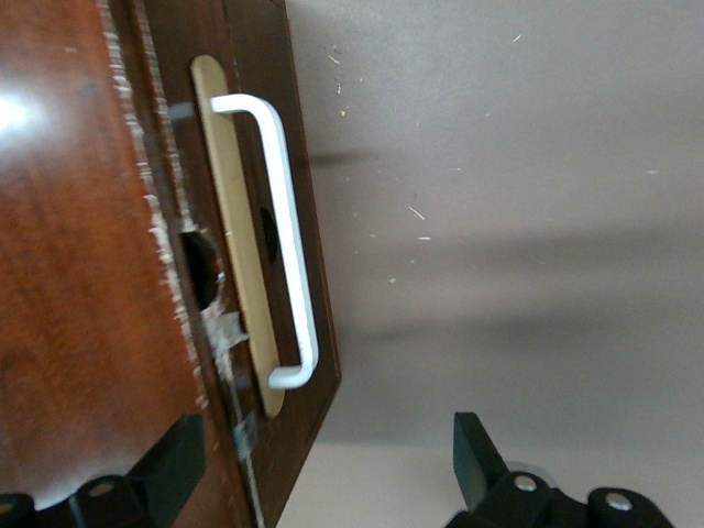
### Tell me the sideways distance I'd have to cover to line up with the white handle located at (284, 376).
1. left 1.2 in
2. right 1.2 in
1

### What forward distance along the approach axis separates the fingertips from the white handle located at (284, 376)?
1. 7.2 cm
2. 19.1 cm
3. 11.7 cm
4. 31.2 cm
1

